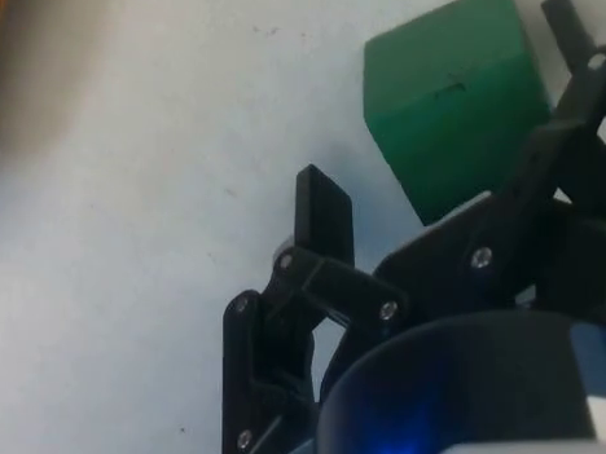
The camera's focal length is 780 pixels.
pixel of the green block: (457, 98)
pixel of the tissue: No tissue in this image.
